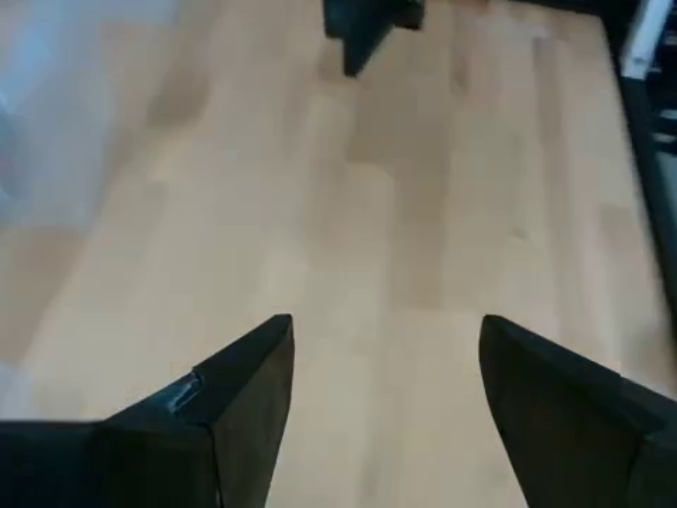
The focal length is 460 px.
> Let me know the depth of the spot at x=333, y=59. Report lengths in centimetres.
47.6
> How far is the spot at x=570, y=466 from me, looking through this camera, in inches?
2.7
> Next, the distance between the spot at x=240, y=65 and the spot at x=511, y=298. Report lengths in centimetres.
33.9
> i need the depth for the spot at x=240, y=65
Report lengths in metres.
0.457
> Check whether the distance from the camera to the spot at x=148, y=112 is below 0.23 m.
Nope
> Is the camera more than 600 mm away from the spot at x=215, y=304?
Nope
